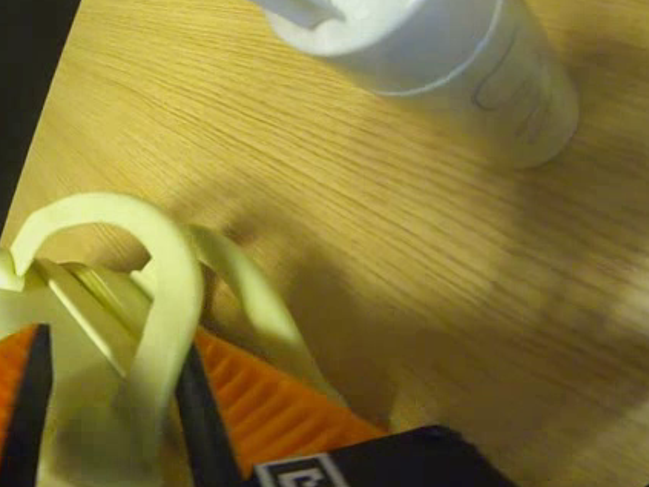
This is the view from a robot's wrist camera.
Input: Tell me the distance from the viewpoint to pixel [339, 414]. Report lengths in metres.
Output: 0.115 metres
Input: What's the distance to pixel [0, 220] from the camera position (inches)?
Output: 20.9 inches
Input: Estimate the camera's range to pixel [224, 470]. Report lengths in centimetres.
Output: 8.9 centimetres
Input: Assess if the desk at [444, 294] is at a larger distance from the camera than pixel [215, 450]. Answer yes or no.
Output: yes
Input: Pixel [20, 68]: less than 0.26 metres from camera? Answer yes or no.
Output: no
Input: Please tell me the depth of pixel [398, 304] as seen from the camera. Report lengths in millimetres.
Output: 231 millimetres
